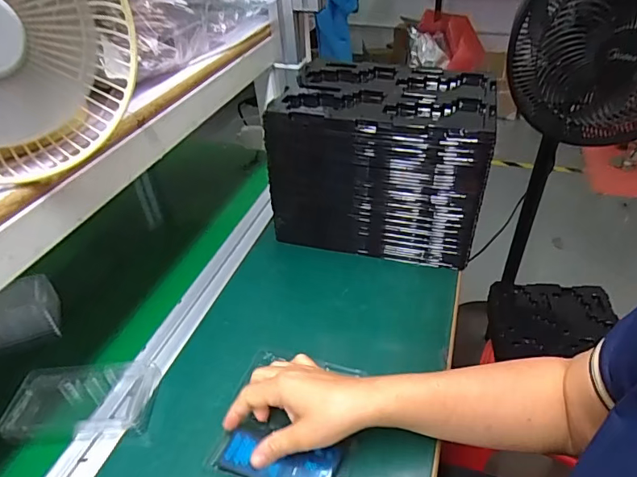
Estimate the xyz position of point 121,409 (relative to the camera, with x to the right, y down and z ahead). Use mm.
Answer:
(-198, 177, 488)

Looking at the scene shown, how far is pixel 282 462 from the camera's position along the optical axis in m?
0.405

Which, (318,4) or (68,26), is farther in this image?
(318,4)

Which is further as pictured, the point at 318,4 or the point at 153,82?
the point at 318,4

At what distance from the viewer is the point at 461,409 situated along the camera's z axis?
38.6 cm

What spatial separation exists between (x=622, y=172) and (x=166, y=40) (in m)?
2.072

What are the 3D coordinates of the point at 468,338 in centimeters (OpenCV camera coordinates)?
(48.2, 31.9, 140.9)

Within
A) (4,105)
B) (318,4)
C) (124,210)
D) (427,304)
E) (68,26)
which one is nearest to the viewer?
(4,105)

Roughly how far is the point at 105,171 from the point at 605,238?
202.2 centimetres

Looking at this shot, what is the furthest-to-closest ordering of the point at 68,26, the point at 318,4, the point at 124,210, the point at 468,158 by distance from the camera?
the point at 124,210 > the point at 318,4 > the point at 468,158 > the point at 68,26

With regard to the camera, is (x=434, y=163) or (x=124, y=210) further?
(x=124, y=210)

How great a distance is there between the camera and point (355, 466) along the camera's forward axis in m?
0.419

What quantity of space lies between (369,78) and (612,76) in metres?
0.381

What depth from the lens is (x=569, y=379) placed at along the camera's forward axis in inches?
15.17

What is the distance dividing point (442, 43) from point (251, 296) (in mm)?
2421

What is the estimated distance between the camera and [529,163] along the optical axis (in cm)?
223.2

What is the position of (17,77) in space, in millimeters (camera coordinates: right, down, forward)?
(-210, -112, 368)

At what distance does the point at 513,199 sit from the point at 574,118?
1.526 meters

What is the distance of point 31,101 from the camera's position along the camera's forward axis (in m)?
0.382

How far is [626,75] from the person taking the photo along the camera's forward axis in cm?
69.1

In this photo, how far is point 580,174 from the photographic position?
6.564 ft

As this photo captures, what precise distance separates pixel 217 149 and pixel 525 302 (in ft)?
2.154

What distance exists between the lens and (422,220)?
590mm
